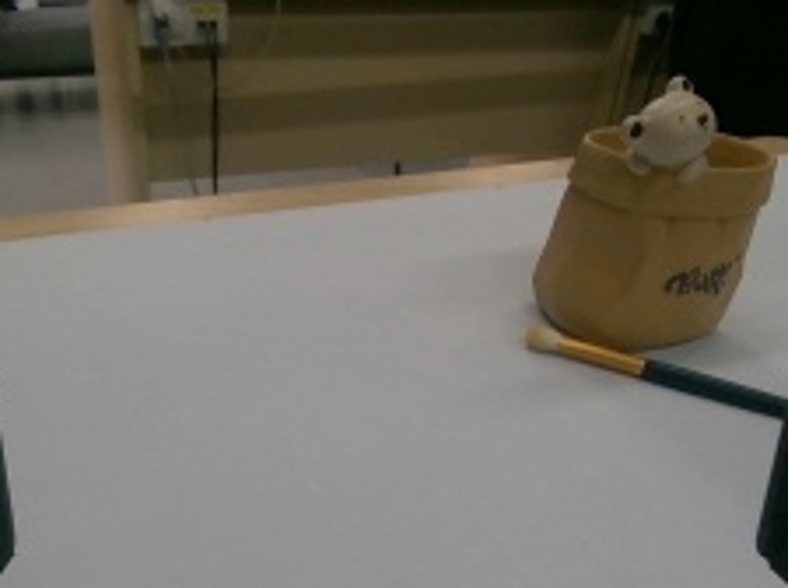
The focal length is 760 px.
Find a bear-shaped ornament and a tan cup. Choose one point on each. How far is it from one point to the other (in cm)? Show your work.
Bear-shaped ornament: at (674, 127), depth ≈ 26.8 cm
Tan cup: at (635, 278), depth ≈ 30.0 cm
Gap in the image plane ≈ 4.8 cm
Depth gap = 30.0 − 26.8 = 3.2 cm
Distance = √(gap in the image plane² + depth gap²) = √(4.8² + 3.2²) = 5.8 cm
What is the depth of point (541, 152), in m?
1.926
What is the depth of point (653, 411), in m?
0.284
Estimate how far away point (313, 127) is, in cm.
168.0
